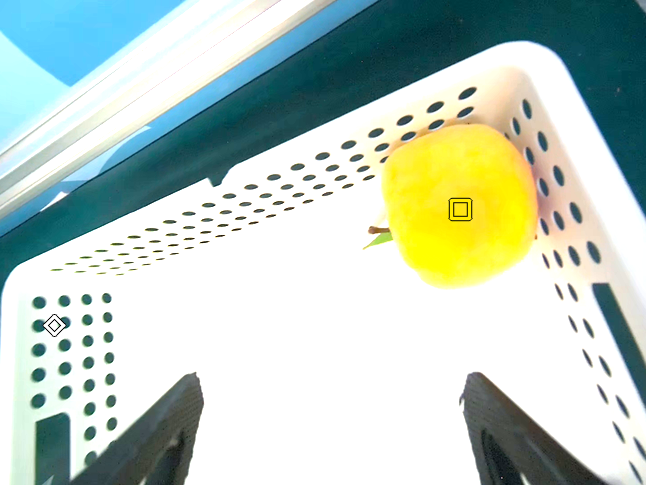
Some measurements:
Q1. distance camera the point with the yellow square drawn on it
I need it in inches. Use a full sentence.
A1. Relative to the camera, the point with the yellow square drawn on it sits at a depth of 5.2 in.

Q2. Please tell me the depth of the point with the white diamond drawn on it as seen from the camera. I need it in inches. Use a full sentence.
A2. Relative to the camera, the point with the white diamond drawn on it sits at a depth of 8.7 in.

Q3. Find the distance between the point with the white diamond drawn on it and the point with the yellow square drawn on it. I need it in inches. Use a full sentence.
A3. The point with the white diamond drawn on it and the point with the yellow square drawn on it are 10.8 in apart.

